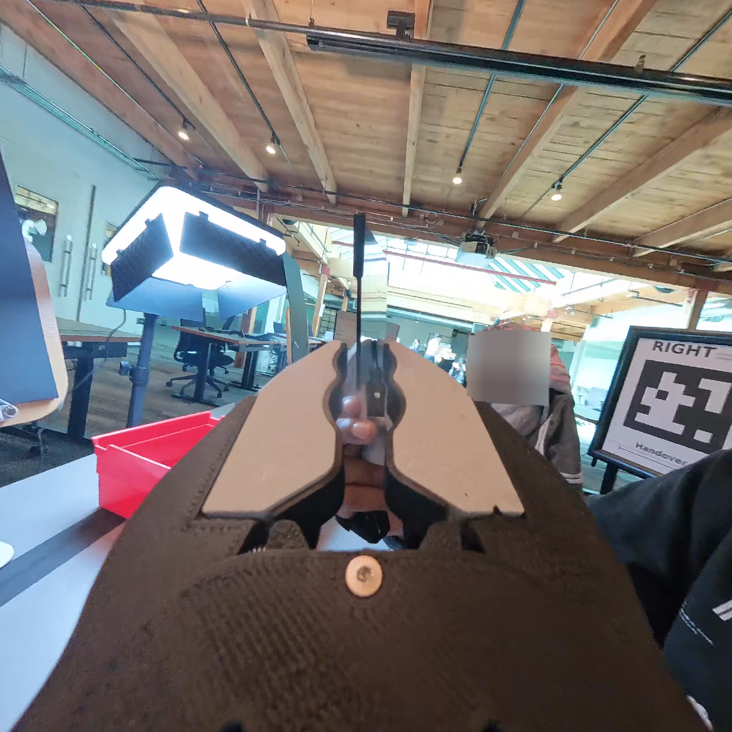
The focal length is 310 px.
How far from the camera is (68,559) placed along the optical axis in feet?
1.137

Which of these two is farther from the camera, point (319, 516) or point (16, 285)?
point (16, 285)

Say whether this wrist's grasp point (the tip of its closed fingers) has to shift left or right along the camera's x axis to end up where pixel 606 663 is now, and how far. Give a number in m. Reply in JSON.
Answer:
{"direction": "right", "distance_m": 0.033}

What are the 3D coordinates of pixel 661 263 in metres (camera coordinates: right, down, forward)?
(4.437, -1.536, 4.609)

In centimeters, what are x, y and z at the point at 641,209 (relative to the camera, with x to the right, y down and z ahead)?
(355.2, -201.5, 395.4)

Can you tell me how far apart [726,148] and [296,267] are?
4.239 m

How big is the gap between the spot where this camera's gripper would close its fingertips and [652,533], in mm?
400

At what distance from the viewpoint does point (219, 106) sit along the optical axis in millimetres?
3714

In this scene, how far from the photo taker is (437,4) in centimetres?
215.5

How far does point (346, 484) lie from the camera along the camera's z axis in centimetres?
21.6

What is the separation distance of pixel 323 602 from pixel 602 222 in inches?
231.55

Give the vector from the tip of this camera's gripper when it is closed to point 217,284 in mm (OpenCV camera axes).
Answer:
(-329, -173, 538)

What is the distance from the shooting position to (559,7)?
203.5 centimetres

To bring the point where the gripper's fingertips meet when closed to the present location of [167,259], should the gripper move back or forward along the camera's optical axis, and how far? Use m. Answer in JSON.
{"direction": "forward", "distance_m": 0.282}

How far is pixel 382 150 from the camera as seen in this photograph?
392.8 centimetres

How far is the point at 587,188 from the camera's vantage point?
3.801 m

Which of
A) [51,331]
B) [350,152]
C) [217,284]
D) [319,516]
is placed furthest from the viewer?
[350,152]

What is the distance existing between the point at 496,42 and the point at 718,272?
4913mm

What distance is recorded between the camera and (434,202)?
484.1cm

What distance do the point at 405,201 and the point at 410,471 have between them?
17.269ft

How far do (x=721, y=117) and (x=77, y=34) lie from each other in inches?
233.85

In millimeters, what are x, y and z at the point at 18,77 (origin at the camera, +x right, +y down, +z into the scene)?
(-3514, -2916, 3105)

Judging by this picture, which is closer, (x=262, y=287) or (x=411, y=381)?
(x=411, y=381)

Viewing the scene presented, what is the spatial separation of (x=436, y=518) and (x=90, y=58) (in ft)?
18.294

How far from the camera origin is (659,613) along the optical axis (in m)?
0.317

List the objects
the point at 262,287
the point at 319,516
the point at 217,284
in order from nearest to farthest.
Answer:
the point at 319,516, the point at 262,287, the point at 217,284

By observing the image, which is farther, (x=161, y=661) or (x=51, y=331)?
(x=51, y=331)
